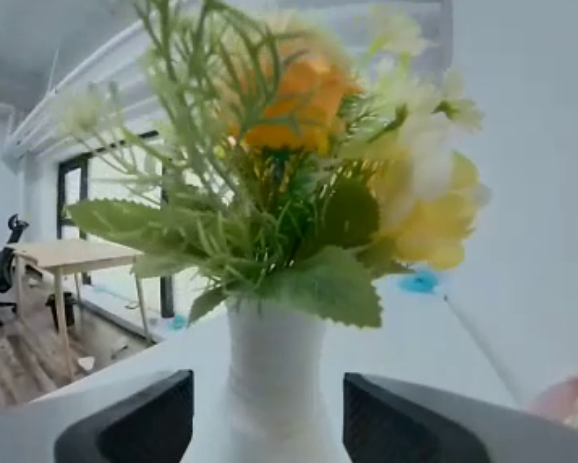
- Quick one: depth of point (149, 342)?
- Depth: 1.498 m.
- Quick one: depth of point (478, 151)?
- Depth: 0.613 m.
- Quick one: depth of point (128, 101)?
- Depth: 1.573 m.
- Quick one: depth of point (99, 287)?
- Depth: 2.226 m.
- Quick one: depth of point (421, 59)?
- Depth: 0.939 m.
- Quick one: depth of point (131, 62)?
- Depth: 1.156 m.
